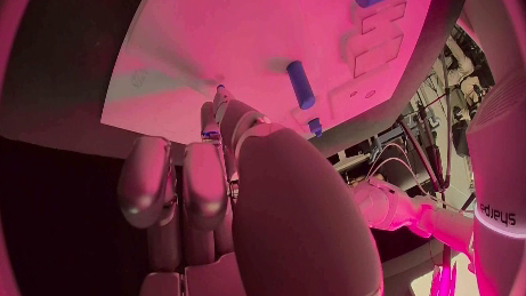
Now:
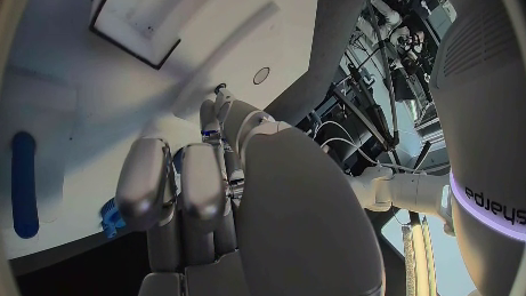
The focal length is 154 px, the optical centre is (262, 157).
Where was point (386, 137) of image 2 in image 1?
[438, 178]
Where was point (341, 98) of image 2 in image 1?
[407, 131]
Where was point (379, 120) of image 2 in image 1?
[435, 160]
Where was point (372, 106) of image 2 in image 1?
[432, 146]
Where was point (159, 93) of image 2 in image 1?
[333, 83]
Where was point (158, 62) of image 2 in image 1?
[356, 75]
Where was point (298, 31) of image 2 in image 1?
[394, 75]
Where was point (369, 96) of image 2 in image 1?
[431, 137]
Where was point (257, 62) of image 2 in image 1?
[372, 86]
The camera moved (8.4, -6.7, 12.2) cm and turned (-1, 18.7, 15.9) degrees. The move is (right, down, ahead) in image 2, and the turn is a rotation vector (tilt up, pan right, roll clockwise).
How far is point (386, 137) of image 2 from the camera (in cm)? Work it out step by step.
Match in image 1: (438, 178)
Lens distortion: too large to triangulate
Depth: about 57.9 cm
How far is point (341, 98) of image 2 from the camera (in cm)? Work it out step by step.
Match in image 1: (407, 131)
Lens distortion: too large to triangulate
Depth: about 58.2 cm
